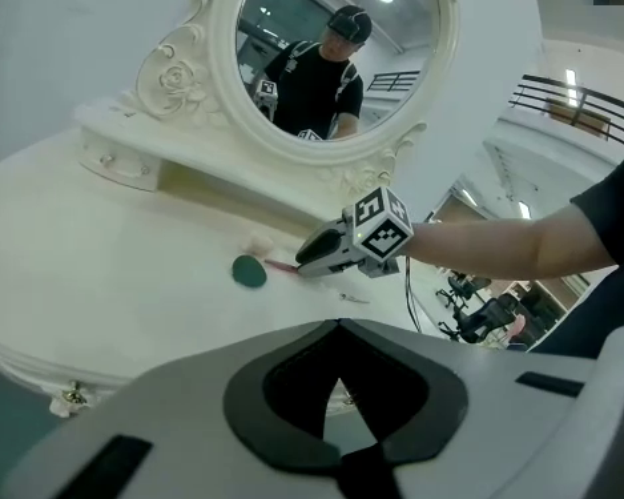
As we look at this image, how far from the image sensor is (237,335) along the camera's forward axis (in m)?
0.227

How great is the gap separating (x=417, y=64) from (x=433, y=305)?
4811 millimetres

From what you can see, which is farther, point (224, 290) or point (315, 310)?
point (315, 310)

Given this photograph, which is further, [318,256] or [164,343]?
[318,256]

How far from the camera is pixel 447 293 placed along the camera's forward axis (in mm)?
3020

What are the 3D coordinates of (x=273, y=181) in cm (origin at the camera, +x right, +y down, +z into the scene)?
(-8.8, -15.0, 43.1)

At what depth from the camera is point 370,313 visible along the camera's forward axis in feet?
1.299

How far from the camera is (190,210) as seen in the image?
1.124ft

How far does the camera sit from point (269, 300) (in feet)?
0.973

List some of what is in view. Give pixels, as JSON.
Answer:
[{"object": "oval mirror", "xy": [338, 36]}]

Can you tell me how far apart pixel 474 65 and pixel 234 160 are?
0.726 m

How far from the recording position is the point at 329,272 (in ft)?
1.137

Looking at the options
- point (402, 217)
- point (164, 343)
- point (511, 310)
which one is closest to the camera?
point (164, 343)

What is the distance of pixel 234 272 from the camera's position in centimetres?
29.1

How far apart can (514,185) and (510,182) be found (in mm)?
78

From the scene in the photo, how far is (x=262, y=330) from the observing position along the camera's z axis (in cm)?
25.0

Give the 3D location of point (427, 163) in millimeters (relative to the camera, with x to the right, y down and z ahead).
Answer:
(362, -268, 533)

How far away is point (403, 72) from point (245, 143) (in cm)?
492.9
